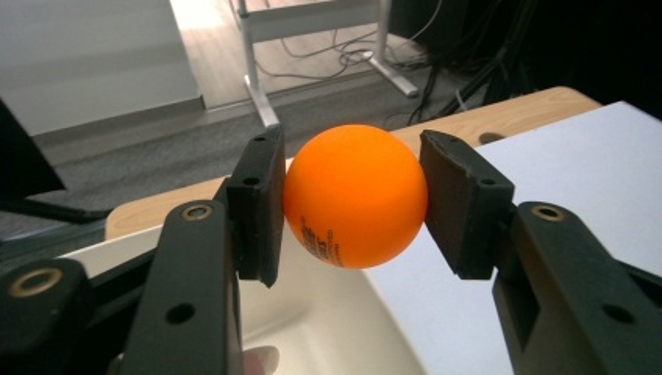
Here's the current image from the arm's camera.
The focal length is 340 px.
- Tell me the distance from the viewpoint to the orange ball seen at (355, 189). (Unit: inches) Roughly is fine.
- The orange ball seen at (355, 189) sits about 4 inches away.
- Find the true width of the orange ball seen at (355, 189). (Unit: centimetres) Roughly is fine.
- The orange ball seen at (355, 189): about 4 centimetres.
